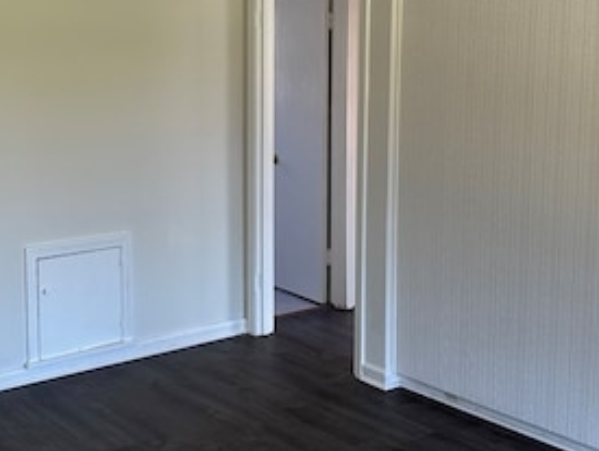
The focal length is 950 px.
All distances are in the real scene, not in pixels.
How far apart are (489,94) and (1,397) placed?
2573 mm

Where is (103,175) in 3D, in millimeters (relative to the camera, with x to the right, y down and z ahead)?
(-977, -249, 4679)

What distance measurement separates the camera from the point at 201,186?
5.10 m

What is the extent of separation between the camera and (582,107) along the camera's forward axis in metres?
3.67

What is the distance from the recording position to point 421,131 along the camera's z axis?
168 inches

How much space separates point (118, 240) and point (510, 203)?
1.95m

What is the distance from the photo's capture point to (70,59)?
14.6 feet

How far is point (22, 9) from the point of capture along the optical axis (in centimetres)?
423

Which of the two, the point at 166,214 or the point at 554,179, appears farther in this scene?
the point at 166,214

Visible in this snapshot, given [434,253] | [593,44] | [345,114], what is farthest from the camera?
[345,114]

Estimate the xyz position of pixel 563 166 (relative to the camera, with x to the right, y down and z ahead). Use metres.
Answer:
(1.00, -0.23, 3.78)

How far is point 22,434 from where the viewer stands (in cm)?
401

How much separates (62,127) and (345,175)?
199cm

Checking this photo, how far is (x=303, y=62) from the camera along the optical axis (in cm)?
588

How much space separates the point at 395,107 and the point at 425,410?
1.36 m

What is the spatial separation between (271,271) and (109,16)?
66.5 inches

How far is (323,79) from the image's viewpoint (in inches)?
228

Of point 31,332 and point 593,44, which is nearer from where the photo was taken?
point 593,44

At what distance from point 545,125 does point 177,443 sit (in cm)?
195

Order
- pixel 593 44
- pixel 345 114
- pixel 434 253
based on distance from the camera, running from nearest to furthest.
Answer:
pixel 593 44 → pixel 434 253 → pixel 345 114

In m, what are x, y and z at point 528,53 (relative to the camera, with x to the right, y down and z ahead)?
(0.89, -0.68, 3.82)

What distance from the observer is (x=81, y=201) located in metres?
4.62
